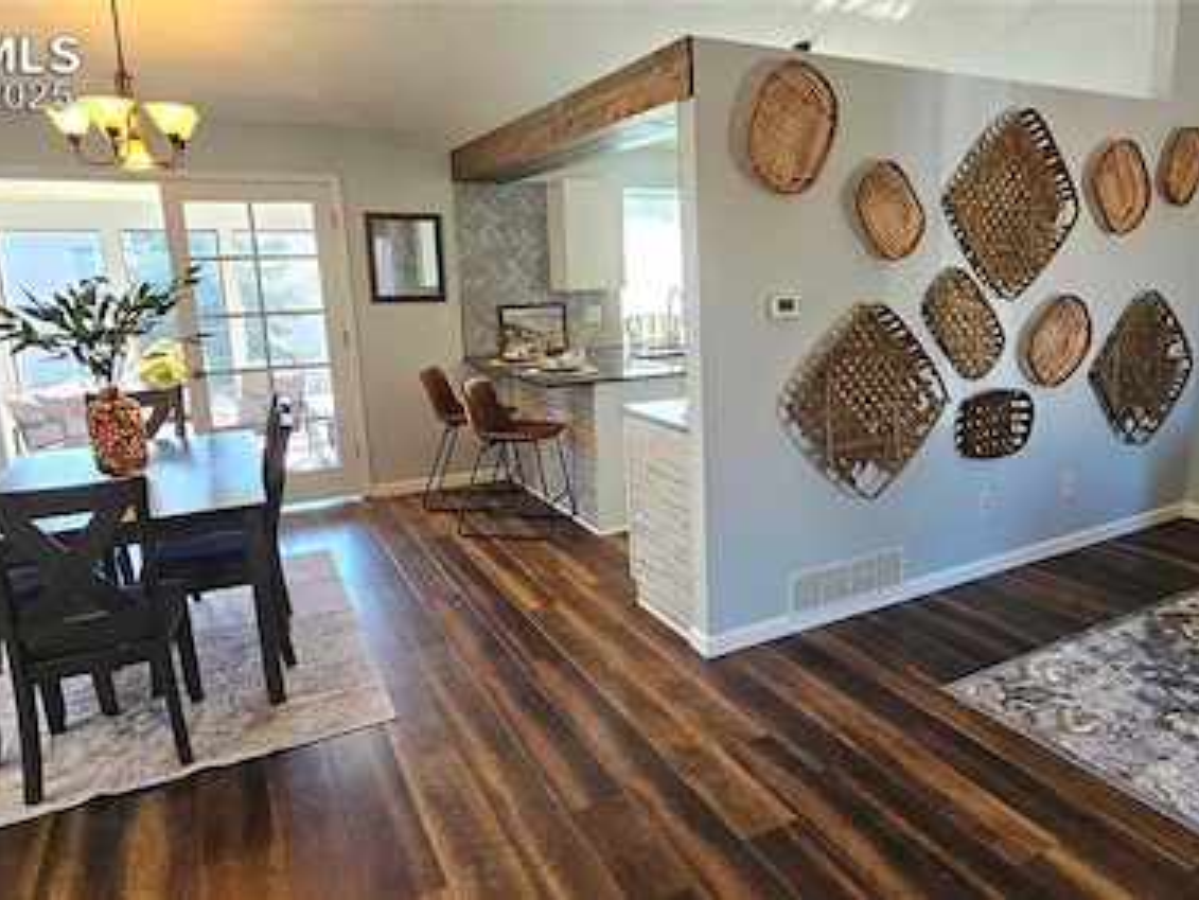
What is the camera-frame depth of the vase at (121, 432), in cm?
290.2
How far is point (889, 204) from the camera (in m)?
3.242
